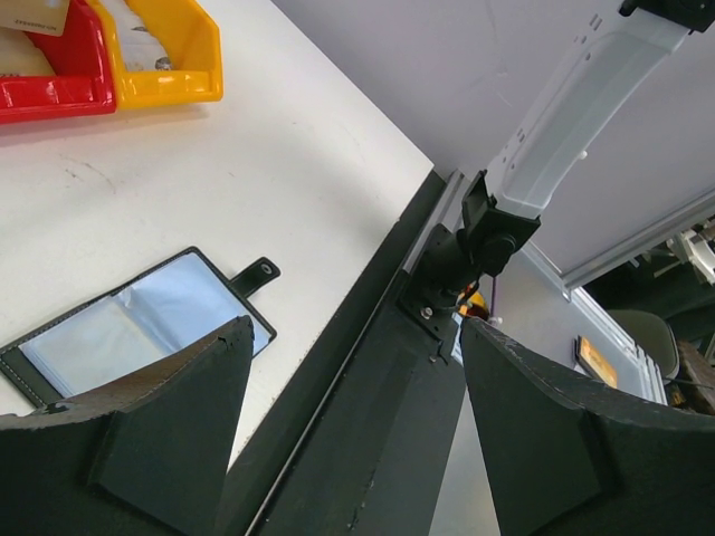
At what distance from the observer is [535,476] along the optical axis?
0.09 m

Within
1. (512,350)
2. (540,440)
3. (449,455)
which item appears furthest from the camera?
(449,455)

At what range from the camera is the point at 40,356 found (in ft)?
0.84

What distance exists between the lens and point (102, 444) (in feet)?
0.21

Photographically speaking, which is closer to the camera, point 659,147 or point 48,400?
point 48,400

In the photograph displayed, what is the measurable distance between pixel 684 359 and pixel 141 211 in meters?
1.86

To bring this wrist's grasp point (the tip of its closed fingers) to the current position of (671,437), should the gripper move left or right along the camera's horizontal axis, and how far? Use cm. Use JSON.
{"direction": "right", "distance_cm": 3.7}

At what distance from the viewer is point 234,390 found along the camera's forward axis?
0.13 meters

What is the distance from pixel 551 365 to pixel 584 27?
0.36 metres

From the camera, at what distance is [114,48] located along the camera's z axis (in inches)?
13.27

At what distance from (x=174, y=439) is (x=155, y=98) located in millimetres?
378

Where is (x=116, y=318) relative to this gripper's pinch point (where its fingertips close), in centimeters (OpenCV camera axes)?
(-16.0, 1.2, 14.1)

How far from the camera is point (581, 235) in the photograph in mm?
770

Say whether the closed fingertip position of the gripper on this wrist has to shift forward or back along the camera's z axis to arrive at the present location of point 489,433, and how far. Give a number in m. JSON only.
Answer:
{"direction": "back", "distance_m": 0.033}

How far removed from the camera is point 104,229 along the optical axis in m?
0.33

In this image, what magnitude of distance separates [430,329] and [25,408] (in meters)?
0.36

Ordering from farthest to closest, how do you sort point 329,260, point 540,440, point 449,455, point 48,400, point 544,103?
point 329,260, point 449,455, point 544,103, point 48,400, point 540,440

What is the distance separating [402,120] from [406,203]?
9.01 inches

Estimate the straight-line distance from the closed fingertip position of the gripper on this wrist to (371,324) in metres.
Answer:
0.30

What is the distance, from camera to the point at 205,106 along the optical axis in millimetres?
468

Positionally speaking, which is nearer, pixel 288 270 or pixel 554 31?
pixel 288 270

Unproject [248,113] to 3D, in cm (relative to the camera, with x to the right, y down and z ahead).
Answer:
(-12.9, -18.8, 50.8)

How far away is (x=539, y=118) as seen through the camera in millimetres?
382

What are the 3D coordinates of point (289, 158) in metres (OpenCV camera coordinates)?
(-0.082, -0.137, 0.513)

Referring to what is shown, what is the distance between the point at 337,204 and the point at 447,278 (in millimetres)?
157

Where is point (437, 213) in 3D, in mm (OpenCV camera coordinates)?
(118, -94, 669)

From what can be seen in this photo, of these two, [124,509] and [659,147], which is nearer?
[124,509]
